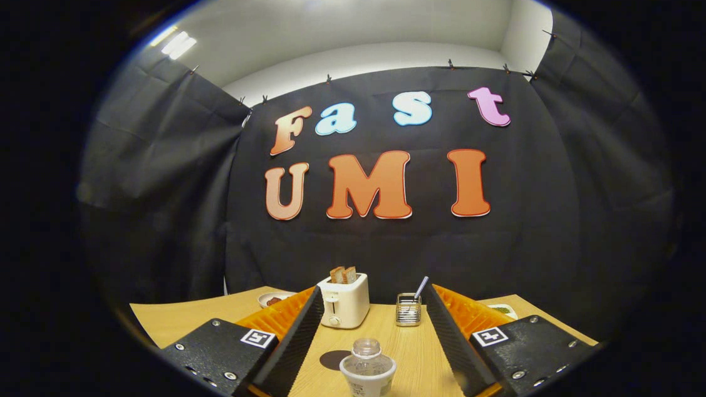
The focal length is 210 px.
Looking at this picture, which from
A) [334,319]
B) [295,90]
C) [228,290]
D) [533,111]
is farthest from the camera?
[295,90]

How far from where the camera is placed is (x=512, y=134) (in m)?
0.632

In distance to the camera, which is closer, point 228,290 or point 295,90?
point 228,290

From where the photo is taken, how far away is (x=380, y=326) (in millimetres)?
445

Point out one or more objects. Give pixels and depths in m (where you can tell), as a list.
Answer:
- small wire holder (408, 310)
- dark round coaster (333, 359)
- wooden table (421, 359)
- white toaster (344, 300): 0.472 m
- small clear bottle (368, 377)
- small plate (273, 299)

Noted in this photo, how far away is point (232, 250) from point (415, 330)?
1.044 meters

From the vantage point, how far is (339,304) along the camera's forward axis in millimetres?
471

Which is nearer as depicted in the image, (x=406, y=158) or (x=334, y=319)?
(x=334, y=319)

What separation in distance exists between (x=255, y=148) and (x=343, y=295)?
3.553 feet

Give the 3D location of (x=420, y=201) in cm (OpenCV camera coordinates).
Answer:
(24.1, 1.4, 71.5)

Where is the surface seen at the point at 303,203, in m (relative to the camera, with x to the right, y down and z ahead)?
(-0.222, 0.023, 0.901)

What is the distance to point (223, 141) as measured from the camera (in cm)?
114.7

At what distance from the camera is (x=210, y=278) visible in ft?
2.861

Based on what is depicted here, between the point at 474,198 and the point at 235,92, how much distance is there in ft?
8.887

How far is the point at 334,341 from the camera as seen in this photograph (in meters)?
0.374

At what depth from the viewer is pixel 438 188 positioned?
70.0 centimetres

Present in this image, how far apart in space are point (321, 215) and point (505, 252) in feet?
2.442

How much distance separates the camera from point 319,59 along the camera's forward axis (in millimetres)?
1539
